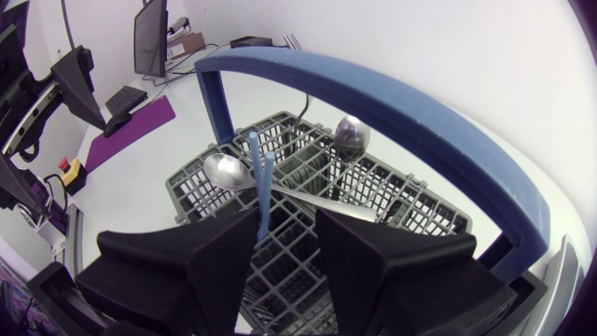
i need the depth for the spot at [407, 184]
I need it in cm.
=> The spot at [407, 184] sits about 16.2 centimeters away.
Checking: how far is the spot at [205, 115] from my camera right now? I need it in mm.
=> Approximately 501 millimeters.
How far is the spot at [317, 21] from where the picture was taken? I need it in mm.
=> 665 millimeters from the camera.
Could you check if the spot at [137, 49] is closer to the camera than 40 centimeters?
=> no
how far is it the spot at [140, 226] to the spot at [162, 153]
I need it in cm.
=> ~18.5 centimeters
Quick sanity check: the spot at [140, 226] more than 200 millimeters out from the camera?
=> yes
